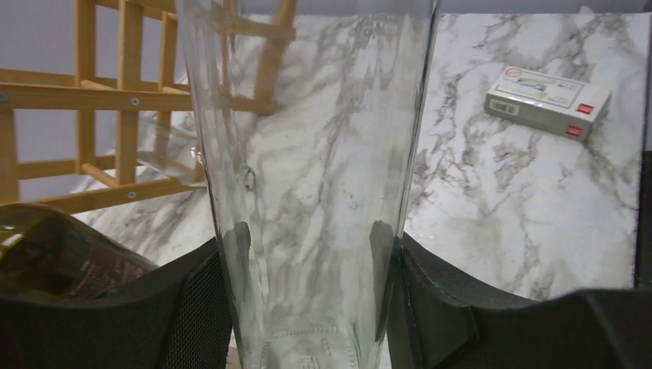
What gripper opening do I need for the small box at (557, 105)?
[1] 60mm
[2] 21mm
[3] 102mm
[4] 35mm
1
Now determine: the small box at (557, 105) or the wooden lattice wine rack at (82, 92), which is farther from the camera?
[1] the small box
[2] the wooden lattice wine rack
1
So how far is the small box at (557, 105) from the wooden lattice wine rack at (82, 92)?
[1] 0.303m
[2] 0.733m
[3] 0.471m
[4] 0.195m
3
